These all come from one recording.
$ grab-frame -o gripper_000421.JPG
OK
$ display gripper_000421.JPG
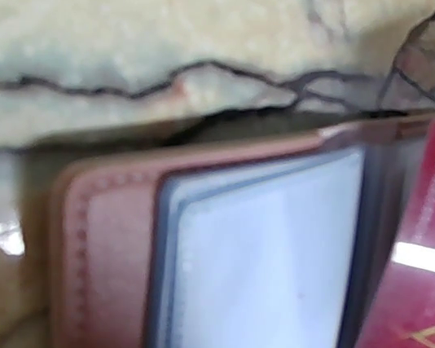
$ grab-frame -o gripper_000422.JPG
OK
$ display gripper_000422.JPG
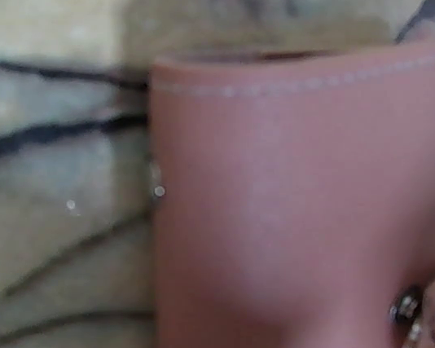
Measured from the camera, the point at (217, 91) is 0.061 m away.
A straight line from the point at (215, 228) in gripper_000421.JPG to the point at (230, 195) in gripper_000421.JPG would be 0.006 m long.
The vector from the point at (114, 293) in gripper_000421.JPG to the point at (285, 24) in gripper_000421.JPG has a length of 0.060 m.
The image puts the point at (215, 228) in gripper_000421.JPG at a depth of 0.086 m.
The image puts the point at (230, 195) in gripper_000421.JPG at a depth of 0.087 m.
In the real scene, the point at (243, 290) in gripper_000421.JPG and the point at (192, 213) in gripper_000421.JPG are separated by 0.022 m, point to point.
